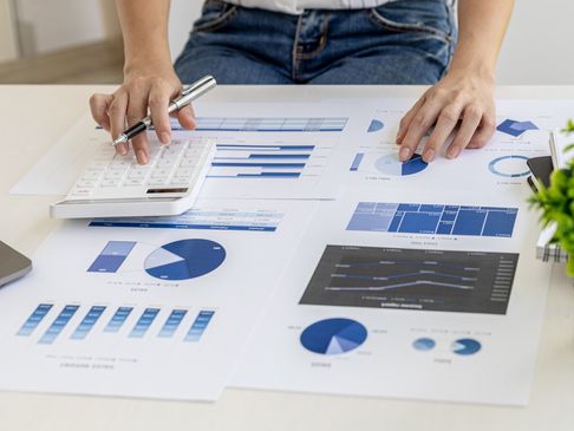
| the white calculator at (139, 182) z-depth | 1.46 metres. |
